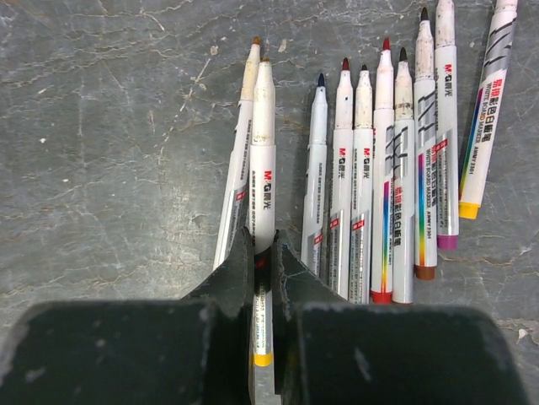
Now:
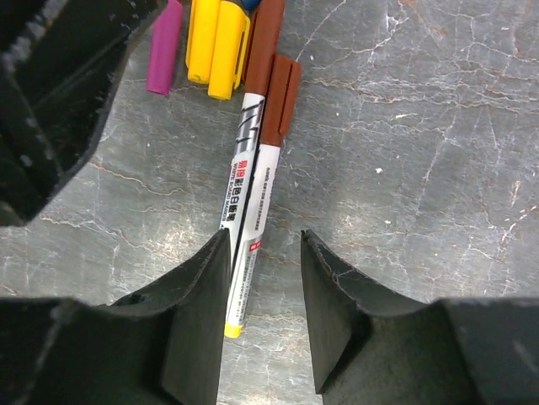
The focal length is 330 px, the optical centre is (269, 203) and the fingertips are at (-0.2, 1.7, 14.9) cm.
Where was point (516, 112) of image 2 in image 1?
[126, 57]
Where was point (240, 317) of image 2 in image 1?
out of view
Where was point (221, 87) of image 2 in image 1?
out of view
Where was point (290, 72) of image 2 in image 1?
out of view
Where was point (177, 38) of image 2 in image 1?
out of view
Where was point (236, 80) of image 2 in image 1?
out of view
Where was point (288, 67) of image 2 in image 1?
out of view
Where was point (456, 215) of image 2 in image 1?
[115, 156]
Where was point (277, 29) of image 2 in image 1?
out of view
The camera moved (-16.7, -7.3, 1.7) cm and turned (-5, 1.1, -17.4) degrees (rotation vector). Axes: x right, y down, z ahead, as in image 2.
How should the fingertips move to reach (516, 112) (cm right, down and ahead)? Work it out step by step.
Match in image 1: (126, 57)
Lens distortion: small
With the camera's turn undone = (126, 57) rotated by (5, -1.1, 17.4) degrees = (169, -20)
Shift in x = 169 − 516 = -347 px
Pixels from centre = 169 − 269 = -100 px
Depth = (focal length × move right − pixels from centre × move ahead) ÷ shift = (330 × (-16.7) − (-100) × 1.7) ÷ (-347) = (-5511 − (-170)) ÷ (-347) = -5341 ÷ (-347) = 15.4 cm
Right of the camera ≈ 11.7 cm
Down from the camera ≈ -4.3 cm
From the fingertips = (right, down, depth) − fingertips = (11.7, -4.3, 15.4) − (-0.2, 1.7, 14.9) = (11.9, -6.0, 0.5) cm
Between the fingers? no
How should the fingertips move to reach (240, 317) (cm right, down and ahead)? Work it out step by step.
Match in image 1: out of view, so can't triangulate
Depth ≈ 16.9 cm
Right of the camera = (x − centre x) × depth ÷ focal length = (240 − 269) × 16.9 ÷ 330 = -1.5 cm
Down from the camera = (y − centre y) × depth ÷ focal length = (317 − 203) × 16.9 ÷ 330 = 5.8 cm
From the fingertips = (right, down, depth) − fingertips = (-1.5, 5.8, 16.9) − (-0.2, 1.7, 14.9) = (-1.3, 4.1, 2.0) cm
Between the fingers? no
